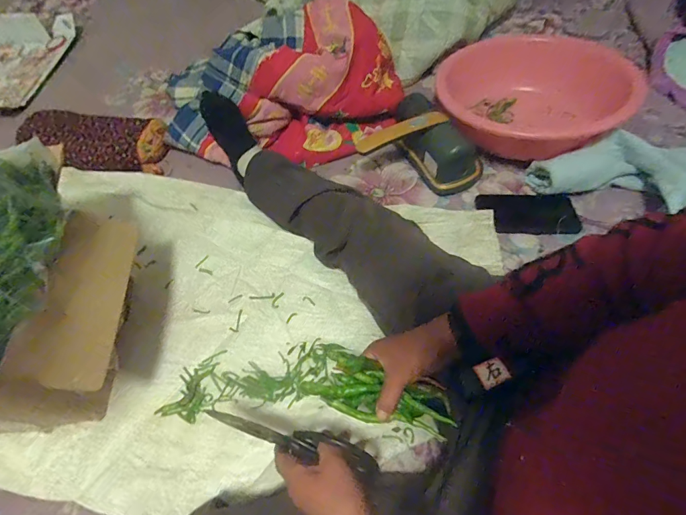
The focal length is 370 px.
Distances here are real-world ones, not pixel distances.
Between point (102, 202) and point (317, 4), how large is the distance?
0.595 meters

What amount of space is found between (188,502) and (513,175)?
72.6 cm

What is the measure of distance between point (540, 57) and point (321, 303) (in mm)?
742

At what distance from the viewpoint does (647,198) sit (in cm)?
63.8

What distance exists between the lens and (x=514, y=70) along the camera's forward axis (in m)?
0.872

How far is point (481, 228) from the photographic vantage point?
0.620 meters

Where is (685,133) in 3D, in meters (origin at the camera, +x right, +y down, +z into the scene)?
(0.691, -0.250, 0.754)

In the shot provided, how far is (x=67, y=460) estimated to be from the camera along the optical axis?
0.500 metres

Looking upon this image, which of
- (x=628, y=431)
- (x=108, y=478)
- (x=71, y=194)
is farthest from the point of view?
(x=71, y=194)

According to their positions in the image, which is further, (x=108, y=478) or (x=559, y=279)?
(x=108, y=478)

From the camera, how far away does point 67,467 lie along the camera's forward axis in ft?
1.620

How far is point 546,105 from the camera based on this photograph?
824 millimetres

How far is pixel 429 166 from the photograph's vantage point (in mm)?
689

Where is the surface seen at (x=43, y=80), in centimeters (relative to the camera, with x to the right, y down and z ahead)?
(-80.4, -47.4, 100.0)

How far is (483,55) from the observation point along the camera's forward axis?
2.811 ft

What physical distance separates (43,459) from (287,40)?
2.622 feet

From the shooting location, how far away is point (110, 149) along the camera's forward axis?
77.0cm

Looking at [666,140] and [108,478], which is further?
[666,140]

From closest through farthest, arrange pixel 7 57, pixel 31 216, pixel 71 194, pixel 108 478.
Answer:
pixel 31 216
pixel 108 478
pixel 71 194
pixel 7 57

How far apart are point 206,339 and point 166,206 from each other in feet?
0.939

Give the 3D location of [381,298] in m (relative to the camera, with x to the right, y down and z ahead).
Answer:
(0.053, 0.057, 0.517)

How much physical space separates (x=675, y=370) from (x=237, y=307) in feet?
1.718

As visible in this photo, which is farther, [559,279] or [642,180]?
[642,180]
